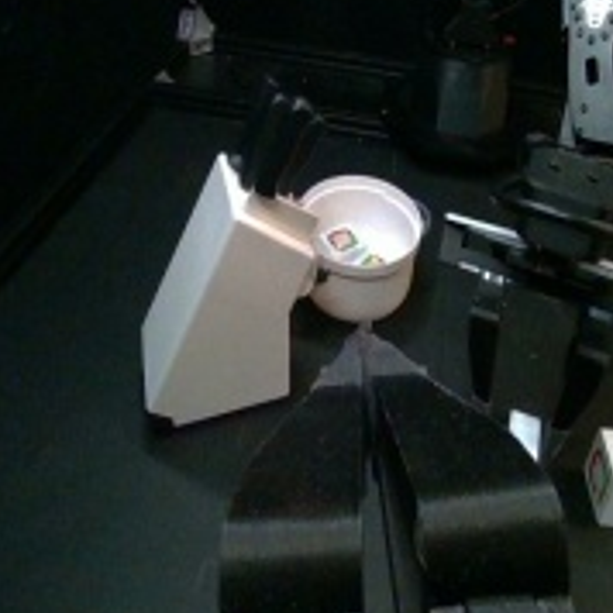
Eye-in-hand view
Between point (587, 12) and point (459, 46), how far is it, in centimetres? Return JSON.
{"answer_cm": 25.6}
Point (607, 122) — depth, in centimetres? Return JSON.
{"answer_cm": 39.8}
How much extra depth does point (587, 12) have over point (604, 232), in centimetres? Return JSON.
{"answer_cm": 11.8}
Under 65 centimetres from the camera, point (576, 235)? Return JSON.
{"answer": true}
Need depth of point (473, 136) from the camera. Answer in centimetres. Return JSON.
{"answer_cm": 67.9}
Would point (459, 46) be more than 28 centimetres from the camera in this shot? Return JSON.
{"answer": true}
